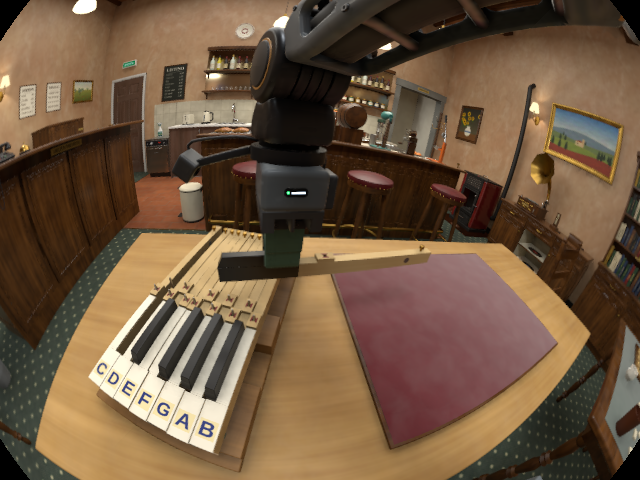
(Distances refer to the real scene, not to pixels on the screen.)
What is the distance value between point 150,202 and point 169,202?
1.013ft

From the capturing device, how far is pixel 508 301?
1.338 feet

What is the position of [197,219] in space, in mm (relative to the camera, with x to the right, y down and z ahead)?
(-1275, -213, 2121)

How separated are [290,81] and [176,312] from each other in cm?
27.6

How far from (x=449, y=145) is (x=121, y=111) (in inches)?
269.67

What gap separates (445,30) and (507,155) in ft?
13.567

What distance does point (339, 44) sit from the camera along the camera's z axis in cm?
10.0

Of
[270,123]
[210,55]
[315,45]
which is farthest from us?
[210,55]

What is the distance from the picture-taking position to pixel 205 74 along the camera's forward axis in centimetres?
293.0

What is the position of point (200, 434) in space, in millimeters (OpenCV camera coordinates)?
(-102, 167, 124)

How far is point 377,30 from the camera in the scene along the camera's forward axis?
79mm

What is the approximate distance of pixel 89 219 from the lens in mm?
1215

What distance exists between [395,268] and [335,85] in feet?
1.320

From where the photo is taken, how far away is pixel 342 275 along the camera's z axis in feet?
1.414

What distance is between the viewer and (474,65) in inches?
110.58

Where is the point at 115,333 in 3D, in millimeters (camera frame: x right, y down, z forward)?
(-310, 142, 223)

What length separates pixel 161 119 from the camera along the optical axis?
10.299ft

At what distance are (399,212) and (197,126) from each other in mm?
3220

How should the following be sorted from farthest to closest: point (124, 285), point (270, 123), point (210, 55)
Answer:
point (210, 55), point (124, 285), point (270, 123)

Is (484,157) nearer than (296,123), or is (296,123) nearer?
(296,123)

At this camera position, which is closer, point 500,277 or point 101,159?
point 500,277

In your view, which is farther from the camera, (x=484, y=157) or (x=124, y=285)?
(x=484, y=157)

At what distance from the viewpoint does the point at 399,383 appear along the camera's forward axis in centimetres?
24.4
